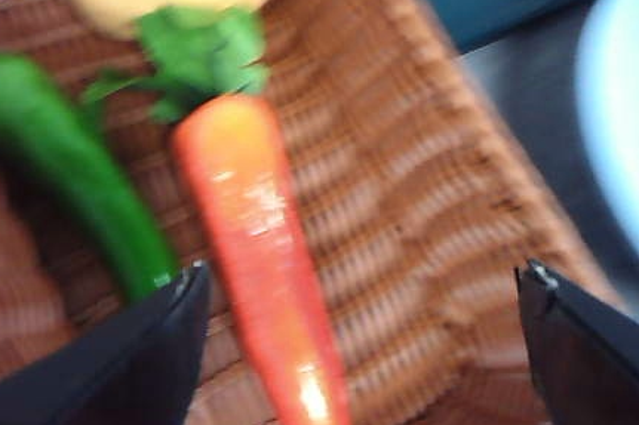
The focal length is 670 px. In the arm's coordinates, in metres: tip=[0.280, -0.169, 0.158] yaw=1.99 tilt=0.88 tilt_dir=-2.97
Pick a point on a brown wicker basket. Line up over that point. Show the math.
Brown wicker basket: at (423, 203)
Going straight down, the gripper lands at: (264, 388)
Gap right in the picture ≈ 0.057 m
Gap up in the picture ≈ 0.071 m
Picture right, in the arm's axes = (cos(yaw), sin(yaw)) = (cos(1.99), sin(1.99)) = (-0.407, 0.913)
Picture up, in the arm's axes = (-sin(yaw), cos(yaw)) = (-0.913, -0.407)
Move = gap right · picture right + gap up · picture up = 0.057 · (-0.407, 0.913) + 0.071 · (-0.913, -0.407) = (-0.088, 0.023) m
Target = tip + move = (0.280, -0.169) + (-0.088, 0.023) = (0.192, -0.146) m
Distance to move = √((-0.088)² + 0.023²) = 0.091 m
Lined up to begin with (within 0.02 m)? 0.091 ≥ 0.02, so no
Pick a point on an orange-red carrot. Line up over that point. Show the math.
Orange-red carrot: at (229, 144)
Going straight down, the gripper lands at: (264, 388)
Gap right in the picture ≈ -0.025 m
Gap up in the picture ≈ 0.077 m
Picture right, in the arm's axes = (cos(yaw), sin(yaw)) = (cos(1.99), sin(1.99)) = (-0.407, 0.913)
Picture up, in the arm's axes = (-sin(yaw), cos(yaw)) = (-0.913, -0.407)
Move = gap right · picture right + gap up · picture up = -0.025 · (-0.407, 0.913) + 0.077 · (-0.913, -0.407) = (-0.060, -0.054) m
Target = tip + move = (0.280, -0.169) + (-0.060, -0.054) = (0.220, -0.223) m
Distance to move = √((-0.060)² + (-0.054)²) = 0.081 m
Lined up to begin with (within 0.02 m)? 0.081 ≥ 0.02, so no
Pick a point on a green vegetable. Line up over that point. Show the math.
Green vegetable: at (18, 111)
Going straight down, the gripper lands at: (264, 388)
Gap right in the picture ≈ -0.096 m
Gap up in the picture ≈ 0.083 m
Picture right, in the arm's axes = (cos(yaw), sin(yaw)) = (cos(1.99), sin(1.99)) = (-0.407, 0.913)
Picture up, in the arm's axes = (-sin(yaw), cos(yaw)) = (-0.913, -0.407)
Move = gap right · picture right + gap up · picture up = -0.096 · (-0.407, 0.913) + 0.083 · (-0.913, -0.407) = (-0.037, -0.121) m
Target = tip + move = (0.280, -0.169) + (-0.037, -0.121) = (0.243, -0.290) m
Distance to move = √((-0.037)² + (-0.121)²) = 0.127 m
Lined up to begin with (within 0.02 m)? 0.127 ≥ 0.02, so no
